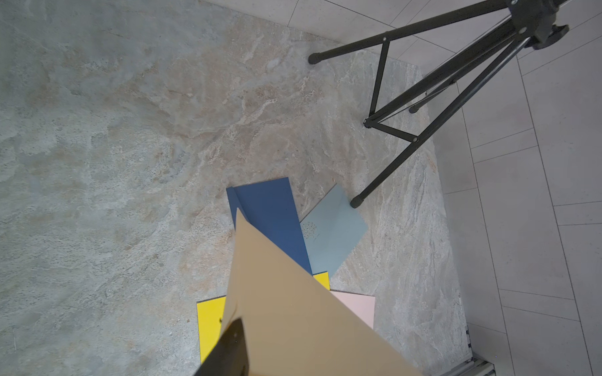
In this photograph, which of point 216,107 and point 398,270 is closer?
point 216,107

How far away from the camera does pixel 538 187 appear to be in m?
0.490

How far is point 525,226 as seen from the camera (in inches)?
19.88

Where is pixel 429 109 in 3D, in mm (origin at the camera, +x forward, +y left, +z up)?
(625, -351, 200)

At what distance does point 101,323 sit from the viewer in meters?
0.254

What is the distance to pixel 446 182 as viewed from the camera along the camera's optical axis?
2.126ft

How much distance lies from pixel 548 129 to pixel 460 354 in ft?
1.623

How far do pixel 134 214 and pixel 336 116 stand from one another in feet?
1.265

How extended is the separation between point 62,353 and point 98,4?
425mm

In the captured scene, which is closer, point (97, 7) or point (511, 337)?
point (97, 7)

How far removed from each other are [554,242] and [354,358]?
25.28 inches

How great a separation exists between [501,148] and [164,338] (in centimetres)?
75.4

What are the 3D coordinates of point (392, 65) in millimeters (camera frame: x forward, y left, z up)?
(582, -232, 290)

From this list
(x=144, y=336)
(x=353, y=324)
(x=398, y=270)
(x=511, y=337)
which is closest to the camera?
(x=353, y=324)

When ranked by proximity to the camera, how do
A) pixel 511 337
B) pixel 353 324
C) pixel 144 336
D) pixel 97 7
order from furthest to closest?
pixel 511 337, pixel 97 7, pixel 144 336, pixel 353 324

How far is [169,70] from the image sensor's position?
0.341m

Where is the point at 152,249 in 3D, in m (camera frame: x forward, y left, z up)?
(0.291, 0.200, -0.077)

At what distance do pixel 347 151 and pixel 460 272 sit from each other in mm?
471

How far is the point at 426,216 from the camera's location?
21.36 inches

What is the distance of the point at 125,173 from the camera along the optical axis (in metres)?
0.293

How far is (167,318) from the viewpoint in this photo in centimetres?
28.4

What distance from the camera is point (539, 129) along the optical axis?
491 mm

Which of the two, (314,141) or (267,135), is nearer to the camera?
(267,135)
